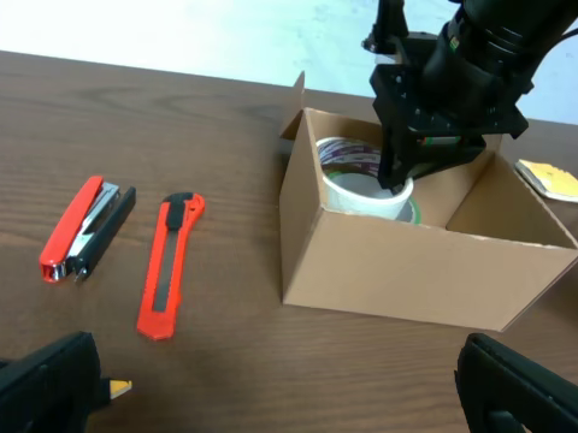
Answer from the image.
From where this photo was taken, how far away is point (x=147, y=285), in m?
Point (x=147, y=285) sits about 0.270 metres away.
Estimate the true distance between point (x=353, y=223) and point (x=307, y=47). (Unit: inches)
About 17.2 inches, straight-line.
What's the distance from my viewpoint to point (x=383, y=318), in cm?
The depth is 30.9 centimetres.
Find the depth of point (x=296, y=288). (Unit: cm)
Approximately 28.2 centimetres.
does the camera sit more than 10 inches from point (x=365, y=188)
Yes.
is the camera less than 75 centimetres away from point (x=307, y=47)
Yes.
